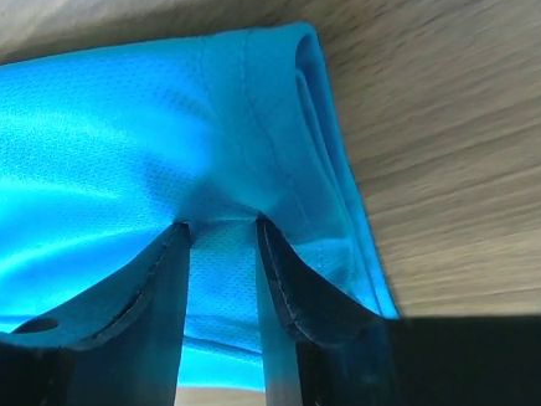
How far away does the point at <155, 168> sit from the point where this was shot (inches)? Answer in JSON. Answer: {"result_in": 5.0}
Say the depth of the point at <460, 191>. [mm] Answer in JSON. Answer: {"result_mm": 128}
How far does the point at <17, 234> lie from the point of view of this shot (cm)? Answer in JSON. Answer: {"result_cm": 15.8}
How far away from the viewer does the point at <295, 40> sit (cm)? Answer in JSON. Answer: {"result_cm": 9.4}
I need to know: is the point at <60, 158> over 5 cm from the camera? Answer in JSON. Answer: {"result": true}
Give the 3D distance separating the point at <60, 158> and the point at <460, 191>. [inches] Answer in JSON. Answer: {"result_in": 4.1}
